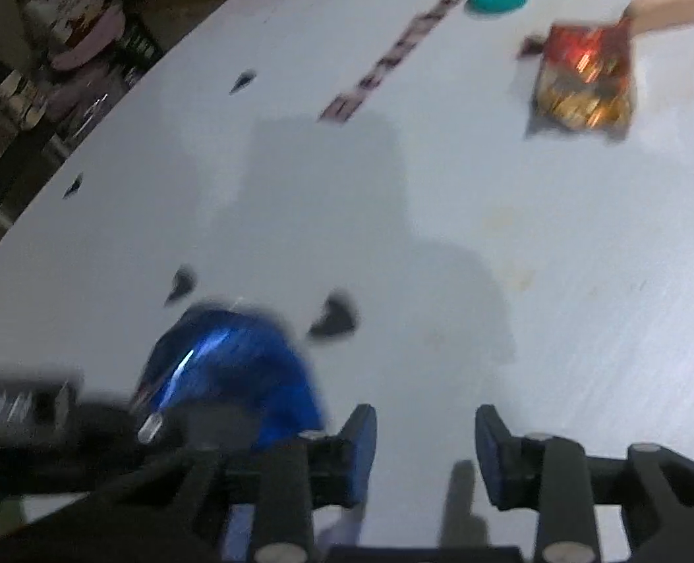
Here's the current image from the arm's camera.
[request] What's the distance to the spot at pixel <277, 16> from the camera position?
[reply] Looks like 47.8 centimetres.
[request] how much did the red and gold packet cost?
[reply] can't tell from a photo
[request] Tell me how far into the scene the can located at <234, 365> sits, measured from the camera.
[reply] Roughly 17.7 centimetres from the viewpoint.
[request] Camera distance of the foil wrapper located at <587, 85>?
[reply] About 23.7 centimetres.
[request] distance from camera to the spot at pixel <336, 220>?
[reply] Close to 28.0 centimetres.
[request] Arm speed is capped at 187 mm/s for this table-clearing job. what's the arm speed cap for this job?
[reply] The arm speed is capped at 187 mm/s.
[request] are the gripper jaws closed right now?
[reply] No, there's an open gap between them.
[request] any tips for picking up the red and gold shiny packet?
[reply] grip gently so it doesn't crush
